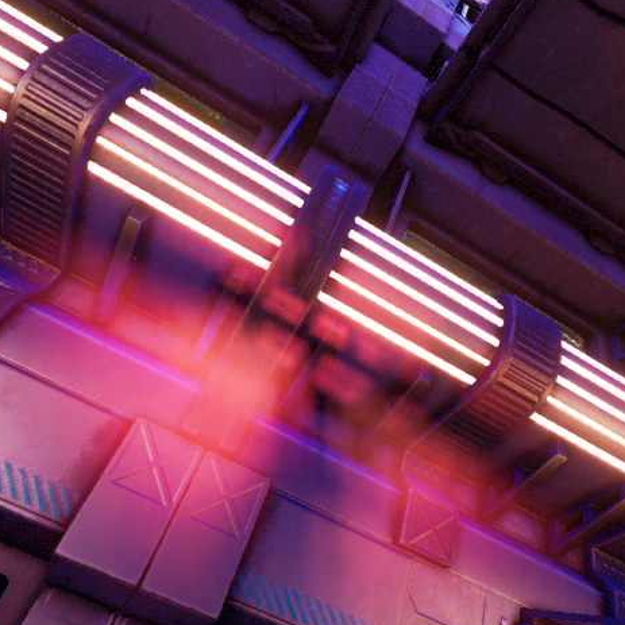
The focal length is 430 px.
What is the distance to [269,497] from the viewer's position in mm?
2608

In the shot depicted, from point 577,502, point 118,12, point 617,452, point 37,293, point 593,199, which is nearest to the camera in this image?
point 37,293

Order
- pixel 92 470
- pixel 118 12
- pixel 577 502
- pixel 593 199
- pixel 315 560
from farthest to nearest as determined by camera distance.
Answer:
1. pixel 593 199
2. pixel 118 12
3. pixel 577 502
4. pixel 315 560
5. pixel 92 470

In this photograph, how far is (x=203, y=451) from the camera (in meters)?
2.46

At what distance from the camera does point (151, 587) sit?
2052 mm

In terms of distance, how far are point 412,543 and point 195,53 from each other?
5.26 metres

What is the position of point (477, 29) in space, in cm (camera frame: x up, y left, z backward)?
(297, -173, -477)

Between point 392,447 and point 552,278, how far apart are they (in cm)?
369

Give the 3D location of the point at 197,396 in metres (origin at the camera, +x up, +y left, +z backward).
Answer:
(-0.54, 0.74, -2.73)

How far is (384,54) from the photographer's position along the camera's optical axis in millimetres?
5632

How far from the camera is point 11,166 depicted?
2501 mm

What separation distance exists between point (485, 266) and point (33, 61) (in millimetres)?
4951

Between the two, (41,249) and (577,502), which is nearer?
(41,249)

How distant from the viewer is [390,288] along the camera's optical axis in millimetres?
2725

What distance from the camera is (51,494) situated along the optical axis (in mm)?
2194

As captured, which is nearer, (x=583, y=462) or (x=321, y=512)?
(x=321, y=512)

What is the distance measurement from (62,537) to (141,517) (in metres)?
0.36

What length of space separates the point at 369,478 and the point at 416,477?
45 centimetres

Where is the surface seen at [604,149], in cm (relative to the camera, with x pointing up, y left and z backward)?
(188, -340, -519)

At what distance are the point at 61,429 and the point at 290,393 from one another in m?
1.37

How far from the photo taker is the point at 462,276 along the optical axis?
5519 millimetres

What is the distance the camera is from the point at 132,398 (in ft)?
8.43

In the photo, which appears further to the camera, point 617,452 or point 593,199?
point 593,199
